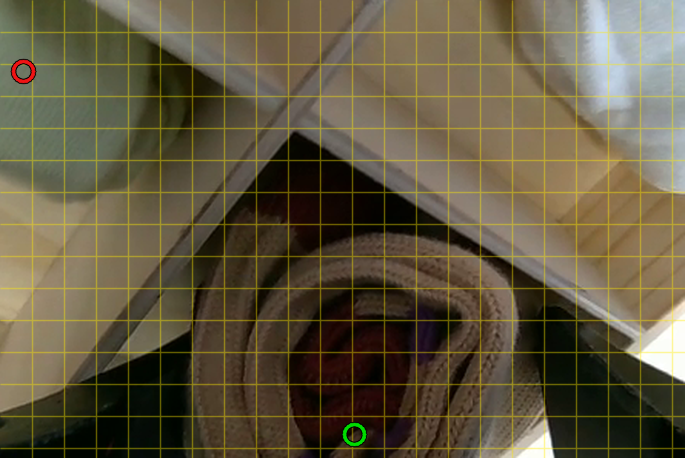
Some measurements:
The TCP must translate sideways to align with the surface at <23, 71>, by 45 mm left.
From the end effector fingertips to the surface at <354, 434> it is 49 mm.
